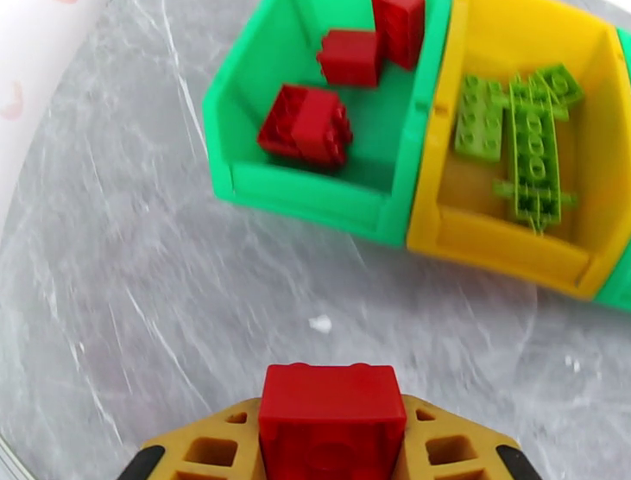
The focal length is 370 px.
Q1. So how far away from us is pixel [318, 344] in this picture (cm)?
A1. About 22.1cm.

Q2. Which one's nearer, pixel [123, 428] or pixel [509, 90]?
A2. Pixel [509, 90].

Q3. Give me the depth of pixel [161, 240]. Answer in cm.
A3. About 26.2cm.

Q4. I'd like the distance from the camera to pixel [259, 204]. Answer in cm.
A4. About 21.5cm.

